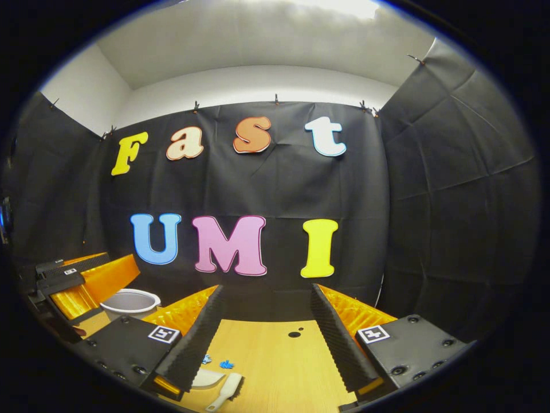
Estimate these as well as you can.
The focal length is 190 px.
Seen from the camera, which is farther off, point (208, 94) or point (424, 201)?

point (208, 94)

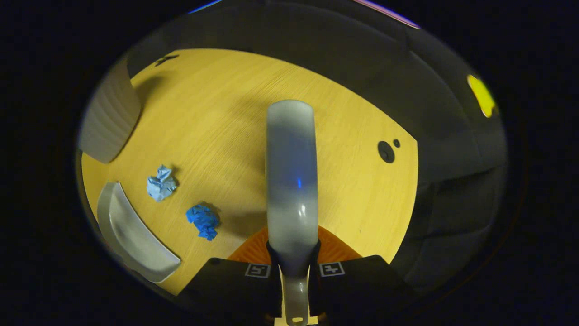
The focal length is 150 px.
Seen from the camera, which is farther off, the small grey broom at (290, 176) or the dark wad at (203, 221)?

dark wad

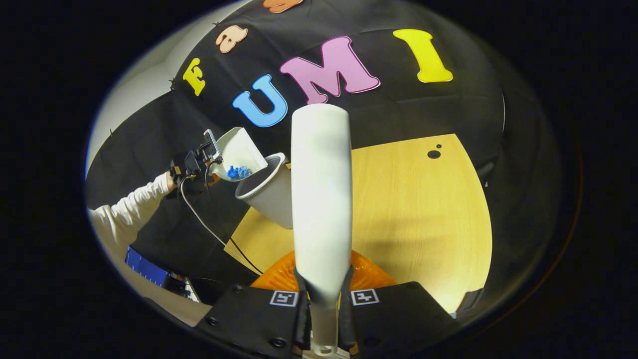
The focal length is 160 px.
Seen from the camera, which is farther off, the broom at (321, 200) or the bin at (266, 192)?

bin

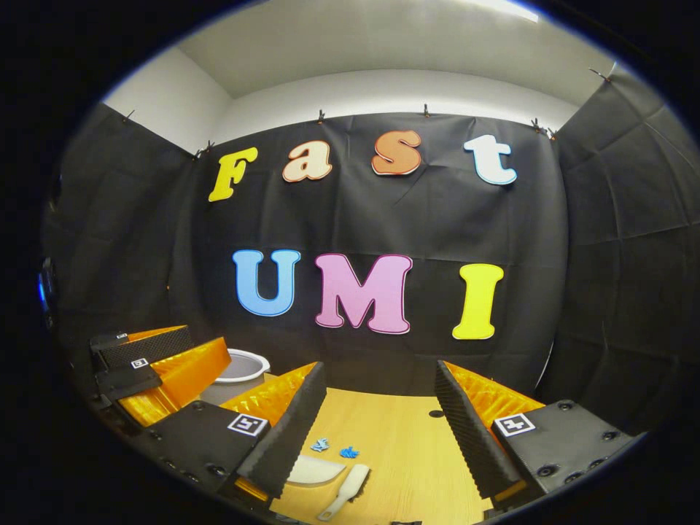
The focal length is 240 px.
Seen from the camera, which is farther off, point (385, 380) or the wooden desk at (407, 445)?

point (385, 380)

